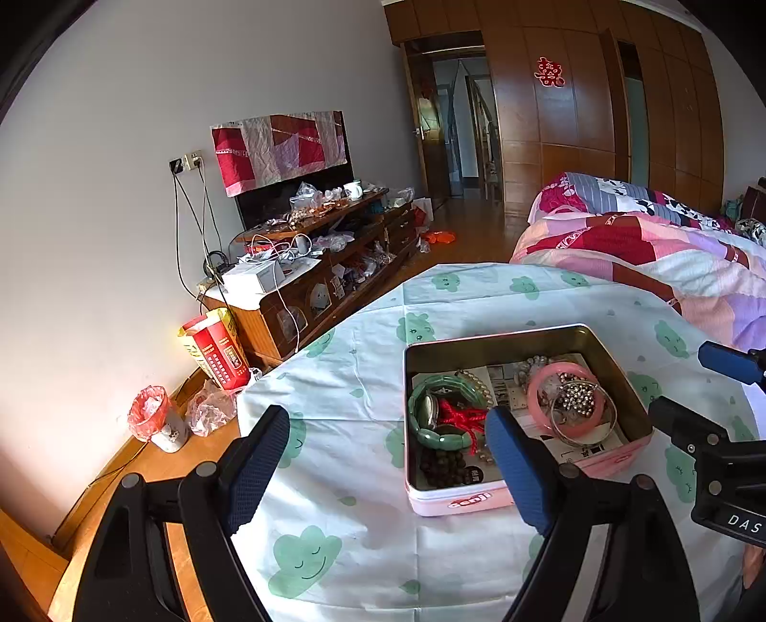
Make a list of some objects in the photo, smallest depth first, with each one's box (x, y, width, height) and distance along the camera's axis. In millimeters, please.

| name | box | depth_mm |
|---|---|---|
| green jade bangle | [408, 374, 81, 77] | 198 |
| silver bangle | [548, 379, 69, 69] | 210 |
| pink bangle | [527, 361, 77, 77] | 224 |
| pink metal tin box | [404, 324, 249, 192] | 231 |
| small trash bin | [127, 386, 62, 67] | 828 |
| white box | [223, 261, 62, 33] | 988 |
| clear plastic bag | [186, 379, 51, 58] | 994 |
| red paper bag | [179, 308, 71, 82] | 1075 |
| wooden tv cabinet | [231, 203, 186, 164] | 1121 |
| flat screen tv | [235, 115, 119, 116] | 1242 |
| clear plastic bag | [289, 182, 35, 44] | 1316 |
| clear plastic bag | [312, 233, 42, 19] | 1352 |
| clear plastic bag | [324, 187, 19, 15] | 1398 |
| clear plastic bag | [371, 241, 25, 26] | 1763 |
| clear plastic bag | [392, 188, 23, 20] | 1810 |

